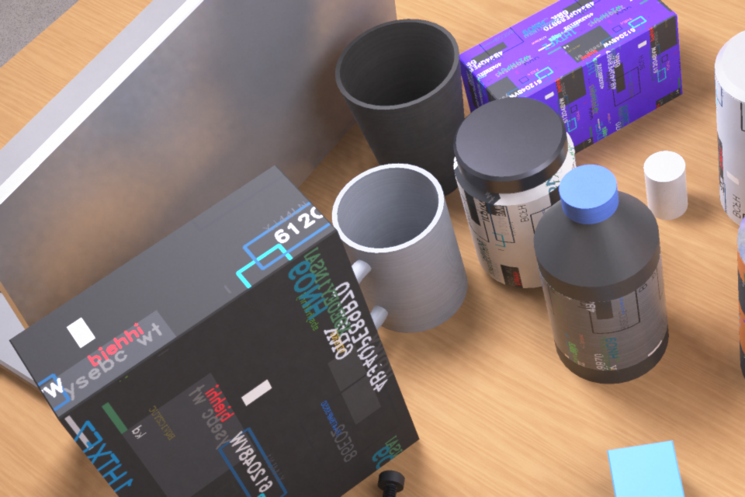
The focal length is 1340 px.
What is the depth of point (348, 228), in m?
0.831
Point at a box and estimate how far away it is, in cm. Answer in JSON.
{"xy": [583, 64], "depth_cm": 85.0}
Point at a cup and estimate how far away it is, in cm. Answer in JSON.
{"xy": [402, 78], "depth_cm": 90.0}
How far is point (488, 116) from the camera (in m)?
0.795
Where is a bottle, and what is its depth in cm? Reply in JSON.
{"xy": [602, 279], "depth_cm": 71.3}
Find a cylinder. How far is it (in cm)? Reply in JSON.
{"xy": [666, 185], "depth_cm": 82.7}
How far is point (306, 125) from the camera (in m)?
0.910
